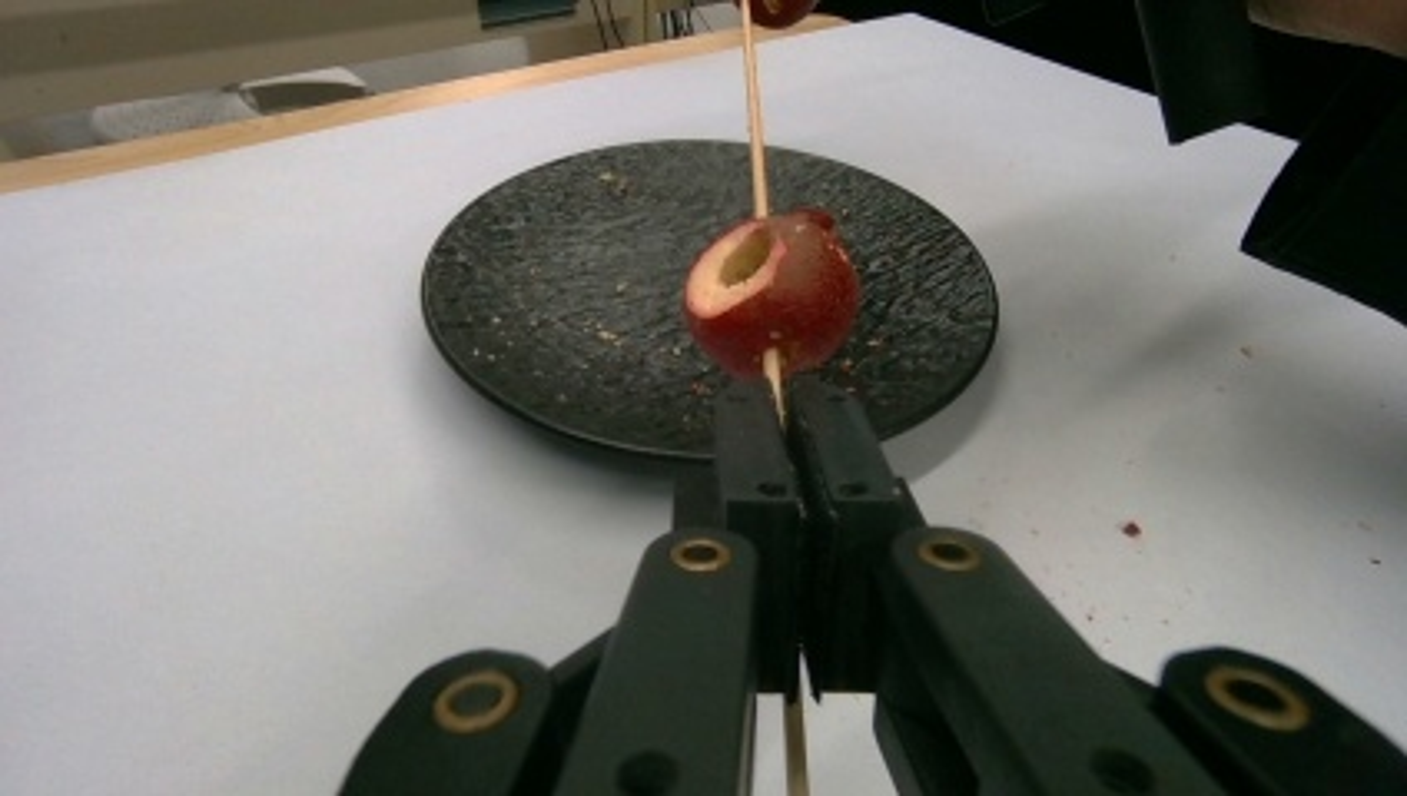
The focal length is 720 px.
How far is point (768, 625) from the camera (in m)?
0.079
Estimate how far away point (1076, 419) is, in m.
0.247
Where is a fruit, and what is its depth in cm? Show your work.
Position in the image: (774, 283)
Edge pixels: (685, 313), (857, 278)
Span in pixels = sqrt((857 - 685)**2 + (313 - 278)**2) = 176 px
True span ~ 3.7 cm
Depth = focal length * true span / span in pixels = 720 * 3.7 / 176 = 15.1 cm
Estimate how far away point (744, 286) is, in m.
0.142
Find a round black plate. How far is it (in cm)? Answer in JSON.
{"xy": [559, 263], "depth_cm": 28.2}
